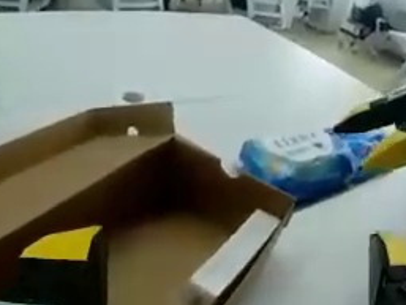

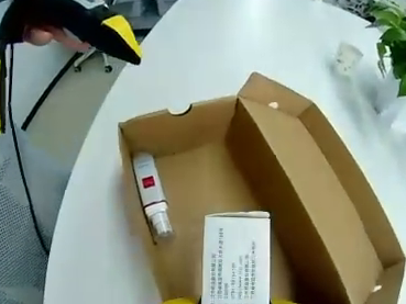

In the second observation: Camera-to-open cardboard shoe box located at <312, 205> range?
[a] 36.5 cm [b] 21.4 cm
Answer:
b
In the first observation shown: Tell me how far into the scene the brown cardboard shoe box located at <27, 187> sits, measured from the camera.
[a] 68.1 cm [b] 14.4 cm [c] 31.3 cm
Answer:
c
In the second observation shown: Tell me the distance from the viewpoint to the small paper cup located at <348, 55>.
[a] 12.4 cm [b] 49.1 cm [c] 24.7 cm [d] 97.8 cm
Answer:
b
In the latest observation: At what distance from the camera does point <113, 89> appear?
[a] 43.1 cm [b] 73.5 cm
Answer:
a
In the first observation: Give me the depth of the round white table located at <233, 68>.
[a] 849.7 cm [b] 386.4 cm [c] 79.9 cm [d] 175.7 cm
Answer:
c
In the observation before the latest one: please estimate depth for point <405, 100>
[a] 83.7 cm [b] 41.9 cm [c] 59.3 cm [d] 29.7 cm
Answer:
d
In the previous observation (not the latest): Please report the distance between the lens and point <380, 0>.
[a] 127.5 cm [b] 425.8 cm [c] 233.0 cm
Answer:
b
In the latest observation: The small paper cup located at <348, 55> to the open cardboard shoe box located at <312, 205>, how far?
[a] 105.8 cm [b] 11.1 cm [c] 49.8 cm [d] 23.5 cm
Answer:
c
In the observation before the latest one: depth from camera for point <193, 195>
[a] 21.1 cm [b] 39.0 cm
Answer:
b
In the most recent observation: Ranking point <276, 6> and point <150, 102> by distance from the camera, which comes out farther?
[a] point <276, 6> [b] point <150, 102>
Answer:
a
